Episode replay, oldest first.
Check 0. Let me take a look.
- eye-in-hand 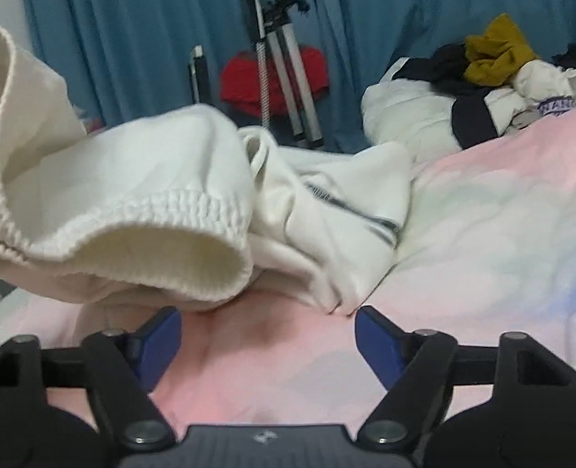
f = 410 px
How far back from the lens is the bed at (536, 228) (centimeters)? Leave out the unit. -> 32.4
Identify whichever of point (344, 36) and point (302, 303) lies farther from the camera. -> point (344, 36)
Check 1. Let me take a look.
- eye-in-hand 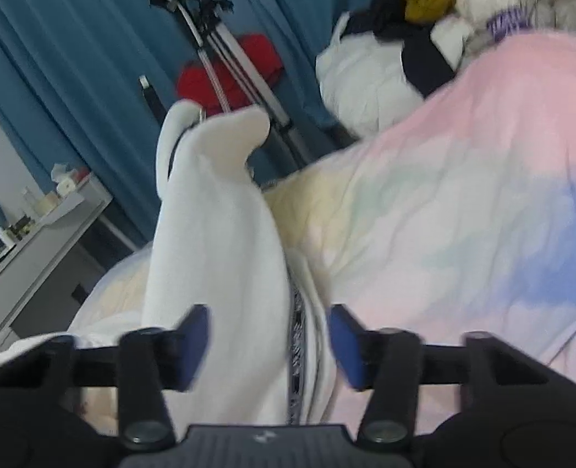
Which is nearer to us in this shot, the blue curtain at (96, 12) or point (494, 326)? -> point (494, 326)
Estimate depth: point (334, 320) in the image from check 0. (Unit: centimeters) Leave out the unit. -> 31.7
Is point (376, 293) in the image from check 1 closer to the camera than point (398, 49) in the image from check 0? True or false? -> True.
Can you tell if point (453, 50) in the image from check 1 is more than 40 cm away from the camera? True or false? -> True.
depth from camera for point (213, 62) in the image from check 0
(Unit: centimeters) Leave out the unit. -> 147.0
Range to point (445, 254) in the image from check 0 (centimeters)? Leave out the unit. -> 35.5
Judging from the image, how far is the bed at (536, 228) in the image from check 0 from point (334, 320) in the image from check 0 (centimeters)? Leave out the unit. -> 20.3
